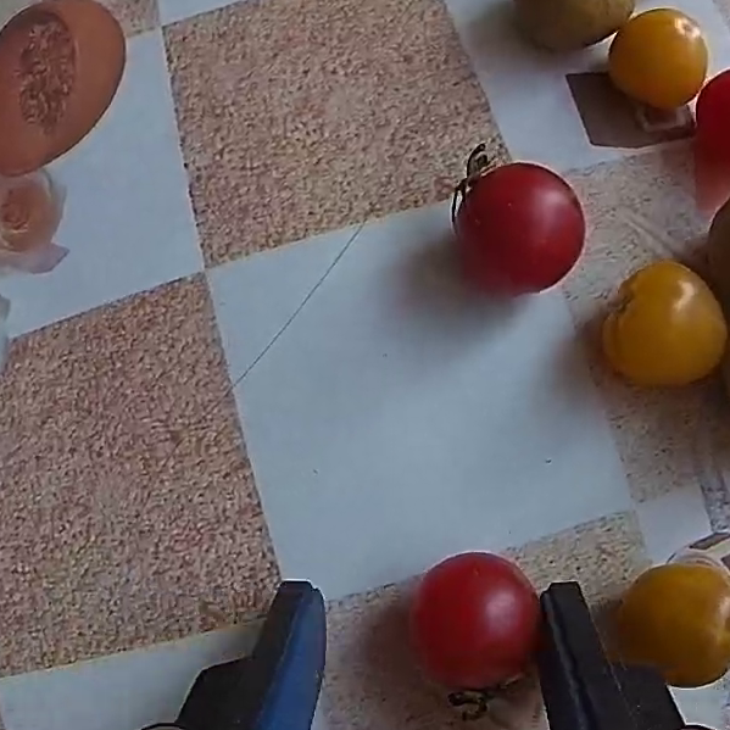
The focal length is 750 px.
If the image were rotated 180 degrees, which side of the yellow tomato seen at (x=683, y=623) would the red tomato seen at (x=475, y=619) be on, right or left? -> right
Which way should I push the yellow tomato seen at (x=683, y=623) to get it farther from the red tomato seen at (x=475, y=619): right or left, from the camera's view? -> right
